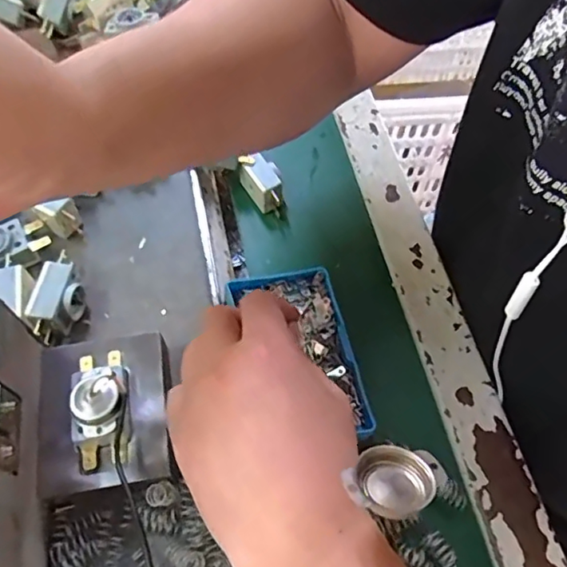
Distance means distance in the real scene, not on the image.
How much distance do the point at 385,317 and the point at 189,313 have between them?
134mm

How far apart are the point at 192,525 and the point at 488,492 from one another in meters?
0.173

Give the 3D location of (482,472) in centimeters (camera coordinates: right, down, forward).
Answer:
(11.9, 11.3, 32.9)

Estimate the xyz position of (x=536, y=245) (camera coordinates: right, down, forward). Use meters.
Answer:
(0.138, -0.021, 0.301)

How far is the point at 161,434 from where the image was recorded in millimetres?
286

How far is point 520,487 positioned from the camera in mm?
328

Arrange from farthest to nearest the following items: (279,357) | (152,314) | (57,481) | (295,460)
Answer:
(152,314) → (57,481) → (279,357) → (295,460)

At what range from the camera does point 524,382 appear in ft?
1.086

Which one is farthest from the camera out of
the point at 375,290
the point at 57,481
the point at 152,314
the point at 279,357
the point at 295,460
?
the point at 375,290

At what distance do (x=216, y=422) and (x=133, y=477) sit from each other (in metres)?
0.070

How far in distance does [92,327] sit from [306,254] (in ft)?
0.518

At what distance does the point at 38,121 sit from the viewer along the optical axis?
0.151m

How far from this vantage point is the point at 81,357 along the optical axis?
304 mm

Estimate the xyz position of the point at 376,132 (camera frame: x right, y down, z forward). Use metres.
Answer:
(0.078, -0.127, 0.465)

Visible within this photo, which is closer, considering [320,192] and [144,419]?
[144,419]

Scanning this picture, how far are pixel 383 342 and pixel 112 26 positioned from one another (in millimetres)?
306

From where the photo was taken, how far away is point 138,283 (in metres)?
0.359

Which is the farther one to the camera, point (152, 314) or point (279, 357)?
point (152, 314)

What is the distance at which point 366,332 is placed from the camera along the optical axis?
0.378 m

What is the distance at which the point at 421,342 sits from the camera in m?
0.370

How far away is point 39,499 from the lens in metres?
0.270

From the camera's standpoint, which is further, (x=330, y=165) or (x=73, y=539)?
(x=330, y=165)

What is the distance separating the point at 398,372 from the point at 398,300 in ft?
0.172
